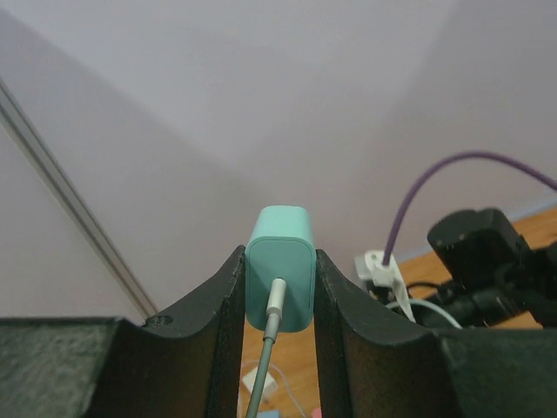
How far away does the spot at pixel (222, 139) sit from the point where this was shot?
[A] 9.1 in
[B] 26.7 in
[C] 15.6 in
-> B
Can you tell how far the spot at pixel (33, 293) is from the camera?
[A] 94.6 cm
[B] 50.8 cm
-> B
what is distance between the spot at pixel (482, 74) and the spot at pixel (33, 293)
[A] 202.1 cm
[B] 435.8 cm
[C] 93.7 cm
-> C
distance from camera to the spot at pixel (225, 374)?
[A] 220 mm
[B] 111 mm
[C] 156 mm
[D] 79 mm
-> D
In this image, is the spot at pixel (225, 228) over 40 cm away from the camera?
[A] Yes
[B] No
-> A
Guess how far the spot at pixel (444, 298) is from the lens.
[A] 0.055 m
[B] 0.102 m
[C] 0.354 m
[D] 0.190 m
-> C
